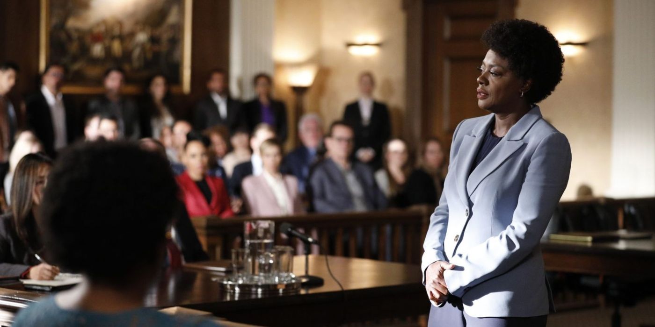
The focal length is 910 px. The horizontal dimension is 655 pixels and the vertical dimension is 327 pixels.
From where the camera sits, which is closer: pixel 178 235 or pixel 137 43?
pixel 178 235

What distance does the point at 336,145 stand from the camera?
7016mm

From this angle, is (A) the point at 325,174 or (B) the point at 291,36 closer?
(A) the point at 325,174

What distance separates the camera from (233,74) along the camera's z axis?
10.2 meters

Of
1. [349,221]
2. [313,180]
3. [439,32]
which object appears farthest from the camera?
[439,32]

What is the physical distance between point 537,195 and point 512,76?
0.30 meters

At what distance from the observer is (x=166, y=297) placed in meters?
2.93

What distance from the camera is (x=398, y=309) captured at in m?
3.44

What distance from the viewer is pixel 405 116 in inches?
435

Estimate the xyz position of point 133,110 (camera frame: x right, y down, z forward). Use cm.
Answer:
(-185, -51, 867)

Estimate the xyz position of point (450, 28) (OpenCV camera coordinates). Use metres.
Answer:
(1.45, -1.60, 10.74)

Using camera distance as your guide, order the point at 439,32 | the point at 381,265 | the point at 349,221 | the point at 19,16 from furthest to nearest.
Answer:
the point at 439,32 > the point at 19,16 > the point at 349,221 > the point at 381,265

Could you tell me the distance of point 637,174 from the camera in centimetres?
901

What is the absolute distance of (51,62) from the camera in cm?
871

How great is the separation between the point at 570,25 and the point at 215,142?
160 inches

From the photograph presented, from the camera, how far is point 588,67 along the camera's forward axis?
9.54m

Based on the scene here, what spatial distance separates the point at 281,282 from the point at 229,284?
0.60 ft

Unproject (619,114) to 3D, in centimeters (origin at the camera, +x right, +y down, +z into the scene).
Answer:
(295, -50, 920)

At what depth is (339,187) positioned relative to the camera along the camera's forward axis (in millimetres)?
6812

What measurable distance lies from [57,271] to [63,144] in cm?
541

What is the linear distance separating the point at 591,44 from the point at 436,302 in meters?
7.73

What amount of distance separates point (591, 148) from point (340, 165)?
12.3ft

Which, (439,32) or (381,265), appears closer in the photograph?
(381,265)
